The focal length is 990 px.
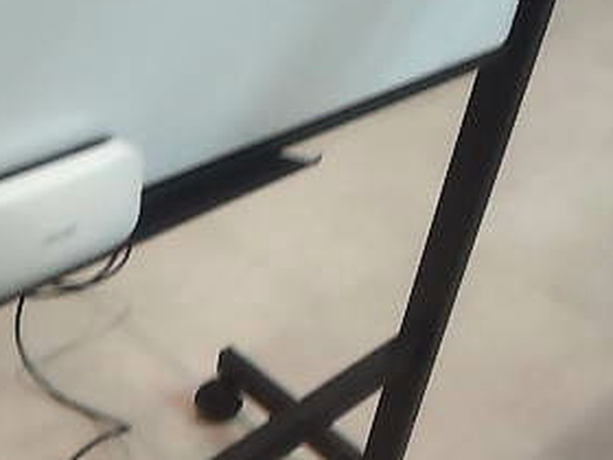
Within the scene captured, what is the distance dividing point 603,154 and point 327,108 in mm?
1555

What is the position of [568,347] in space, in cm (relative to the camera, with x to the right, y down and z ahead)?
(39.8, 17.9, 160.3)

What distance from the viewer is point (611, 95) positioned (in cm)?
237.4

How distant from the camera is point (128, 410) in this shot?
135.1cm

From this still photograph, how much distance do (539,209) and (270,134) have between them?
1347 millimetres

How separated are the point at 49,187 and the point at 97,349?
0.984 m

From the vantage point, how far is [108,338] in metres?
1.459

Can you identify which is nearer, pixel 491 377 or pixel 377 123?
pixel 491 377

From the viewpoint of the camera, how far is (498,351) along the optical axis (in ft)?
5.142

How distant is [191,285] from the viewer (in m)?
1.593

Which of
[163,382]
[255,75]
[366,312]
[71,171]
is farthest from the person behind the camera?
[366,312]

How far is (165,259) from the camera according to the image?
1.636m

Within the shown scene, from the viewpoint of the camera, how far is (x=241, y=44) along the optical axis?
0.591 meters

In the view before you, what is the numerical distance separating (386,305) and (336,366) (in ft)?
0.597

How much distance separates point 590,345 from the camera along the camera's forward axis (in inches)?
63.61

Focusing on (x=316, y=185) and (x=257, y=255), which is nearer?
(x=257, y=255)

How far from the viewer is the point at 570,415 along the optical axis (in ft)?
4.853

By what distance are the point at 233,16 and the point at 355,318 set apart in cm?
106.2

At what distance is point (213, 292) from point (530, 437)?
51.3 centimetres

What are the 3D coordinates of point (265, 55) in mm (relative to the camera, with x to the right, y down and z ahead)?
(-25, -108, 613)

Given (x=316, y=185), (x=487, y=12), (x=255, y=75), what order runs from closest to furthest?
1. (x=255, y=75)
2. (x=487, y=12)
3. (x=316, y=185)

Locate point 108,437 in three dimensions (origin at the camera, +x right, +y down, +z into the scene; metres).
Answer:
(-0.262, 0.275, 1.305)
